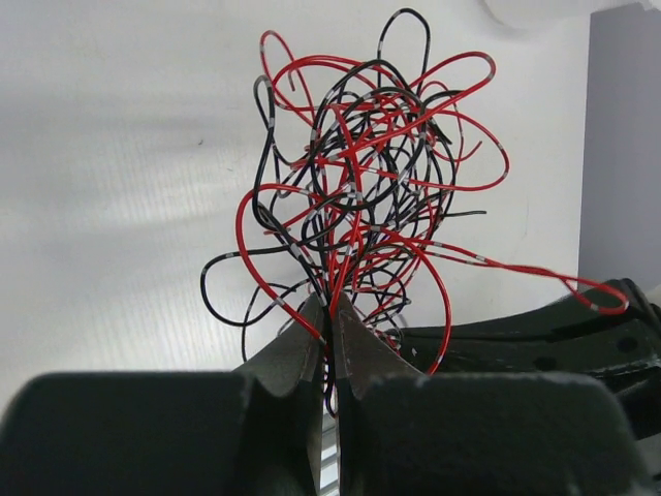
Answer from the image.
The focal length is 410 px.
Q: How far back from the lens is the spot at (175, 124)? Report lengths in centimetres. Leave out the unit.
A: 26.6
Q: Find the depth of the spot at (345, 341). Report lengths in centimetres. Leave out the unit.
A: 9.6
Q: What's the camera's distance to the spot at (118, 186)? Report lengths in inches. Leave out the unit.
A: 10.0
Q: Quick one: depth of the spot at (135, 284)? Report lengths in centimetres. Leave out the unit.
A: 26.9
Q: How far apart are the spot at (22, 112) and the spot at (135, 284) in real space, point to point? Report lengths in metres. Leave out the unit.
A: 0.116
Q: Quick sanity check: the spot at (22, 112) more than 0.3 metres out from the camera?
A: Nope
